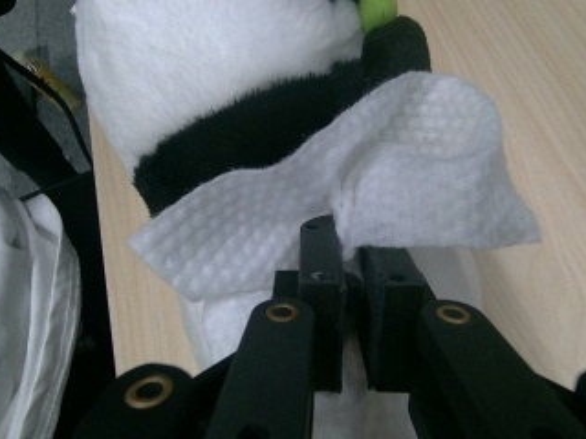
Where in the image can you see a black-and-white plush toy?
(218,63)

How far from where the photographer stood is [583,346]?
0.644 feet

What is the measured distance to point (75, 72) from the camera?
1280 mm

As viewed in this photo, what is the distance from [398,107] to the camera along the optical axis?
9.7cm

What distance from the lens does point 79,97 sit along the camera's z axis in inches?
48.03

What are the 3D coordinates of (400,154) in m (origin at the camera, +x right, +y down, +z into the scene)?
(0.026, -0.016, 0.096)

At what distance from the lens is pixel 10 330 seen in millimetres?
283

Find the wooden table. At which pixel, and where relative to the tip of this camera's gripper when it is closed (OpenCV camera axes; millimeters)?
(575,138), offset (161, -58, 125)

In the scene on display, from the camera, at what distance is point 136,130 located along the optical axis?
4.80 inches

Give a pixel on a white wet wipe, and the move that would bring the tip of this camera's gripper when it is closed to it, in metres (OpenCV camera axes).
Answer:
[356,196], offset (0.004, -0.014, -0.014)

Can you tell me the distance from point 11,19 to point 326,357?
1839mm

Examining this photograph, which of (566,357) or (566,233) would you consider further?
(566,233)

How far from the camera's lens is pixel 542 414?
1.86 inches

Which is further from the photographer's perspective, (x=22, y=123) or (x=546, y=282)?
(x=22, y=123)

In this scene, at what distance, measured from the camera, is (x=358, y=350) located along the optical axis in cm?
9.1

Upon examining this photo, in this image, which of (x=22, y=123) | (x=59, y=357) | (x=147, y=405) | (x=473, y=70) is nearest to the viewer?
(x=147, y=405)

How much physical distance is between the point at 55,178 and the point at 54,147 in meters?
0.05

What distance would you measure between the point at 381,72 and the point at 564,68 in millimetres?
202

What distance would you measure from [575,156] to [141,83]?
24.4cm

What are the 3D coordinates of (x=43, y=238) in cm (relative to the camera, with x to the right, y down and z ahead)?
(-21.7, 1.7, 34.9)
